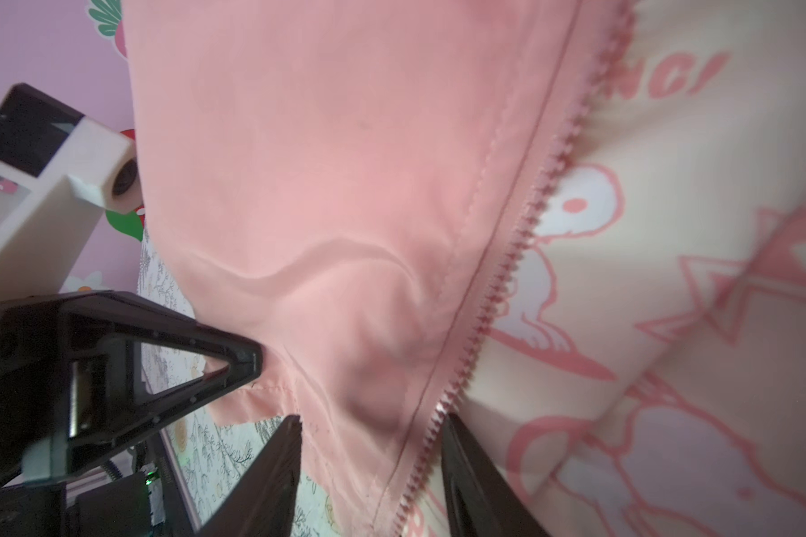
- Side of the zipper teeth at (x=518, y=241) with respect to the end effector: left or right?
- For the zipper teeth at (x=518, y=241), it's right.
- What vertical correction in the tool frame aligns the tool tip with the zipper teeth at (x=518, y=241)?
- It's 5.7 centimeters up in the gripper's frame.
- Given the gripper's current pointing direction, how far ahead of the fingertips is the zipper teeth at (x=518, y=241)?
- Around 0.9 centimeters to go.
